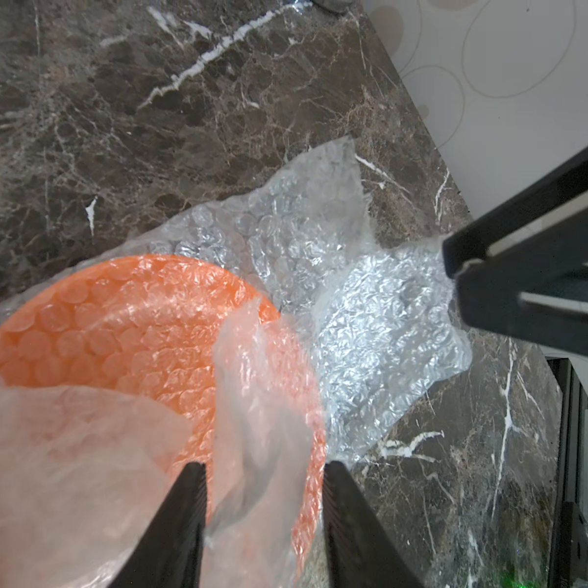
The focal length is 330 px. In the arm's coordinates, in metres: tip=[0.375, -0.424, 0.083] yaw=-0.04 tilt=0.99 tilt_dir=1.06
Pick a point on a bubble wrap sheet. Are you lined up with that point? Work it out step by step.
Bubble wrap sheet: pixel (359, 299)
Going straight down, the gripper lands at: (178, 463)
Gap right in the image: about 0.122 m
Gap up in the image: about 0.095 m
Image right, in the arm's axes = (cos(yaw), sin(yaw)) = (cos(-0.04), sin(-0.04)) = (0.999, -0.040)
Image up, in the arm's axes = (-sin(yaw), cos(yaw)) = (0.040, 0.999)
Move = gap right * image right + gap up * image up = 0.122 * (0.999, -0.040) + 0.095 * (0.040, 0.999) = (0.126, 0.090) m
New position = tip + move = (0.375, -0.424) + (0.126, 0.090) = (0.501, -0.334) m
Length of the move = sqrt(0.126^2 + 0.090^2) = 0.155 m
Lined up (within 0.02 m)? 0.155 >= 0.02, so no
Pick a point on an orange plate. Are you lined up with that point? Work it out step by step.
Orange plate: pixel (121, 329)
Going straight down, the gripper lands at: (178, 463)
Gap right in the image: about -0.036 m
Gap up in the image: about 0.047 m
Image right, in the arm's axes = (cos(yaw), sin(yaw)) = (cos(-0.04), sin(-0.04)) = (0.999, -0.040)
Image up, in the arm's axes = (-sin(yaw), cos(yaw)) = (0.040, 0.999)
Move = gap right * image right + gap up * image up = -0.036 * (0.999, -0.040) + 0.047 * (0.040, 0.999) = (-0.034, 0.048) m
New position = tip + move = (0.375, -0.424) + (-0.034, 0.048) = (0.341, -0.376) m
Length of the move = sqrt((-0.034)^2 + 0.048^2) = 0.059 m
Lined up (within 0.02 m)? 0.059 >= 0.02, so no
